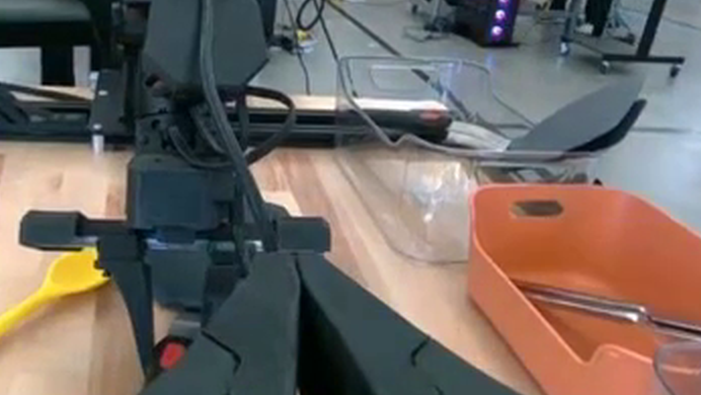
Of the surface at column 128, row 355 and the surface at column 17, row 132, the more remote from the camera is the surface at column 17, row 132.
Looking through the camera, the surface at column 554, row 290 is about 513 mm away.
The range offset of the surface at column 655, row 146 beyond the surface at column 614, row 304 is 3189 mm.
In terms of distance to the camera, between the surface at column 515, row 11 and the surface at column 598, row 138 the larger belongs to the surface at column 515, row 11.
Measured in 3D, the distance from the surface at column 128, row 355 to the surface at column 17, row 132 is 357 mm.
The actual distance between the surface at column 554, row 290 and the surface at column 515, row 11 is close to 4840 mm.
